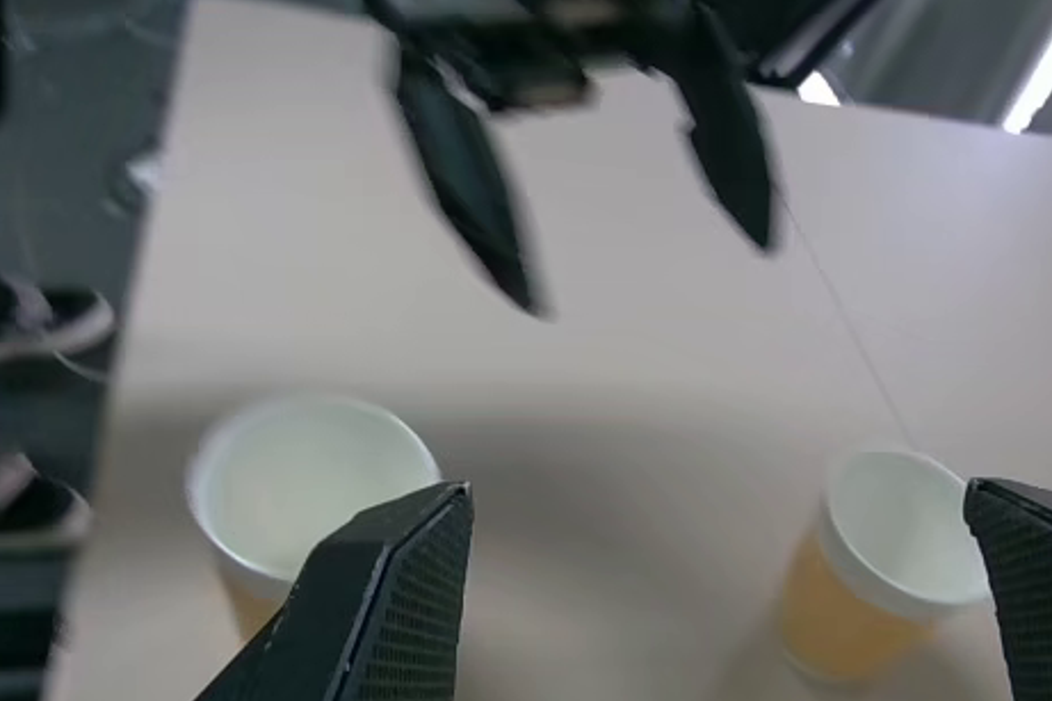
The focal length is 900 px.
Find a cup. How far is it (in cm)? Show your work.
Position in the image: (847, 597)
Edges: (848, 457), (896, 656)
Size in the image = √((896 − 848)² + (656 − 457)²) = 205 px
Real size ≈ 8.2 cm
Distance = focal length × real size ÷ size in the image = 900 × 8.2 ÷ 205 = 36.0 cm
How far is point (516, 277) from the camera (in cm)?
22.0
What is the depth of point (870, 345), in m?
0.55
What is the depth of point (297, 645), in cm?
6.9
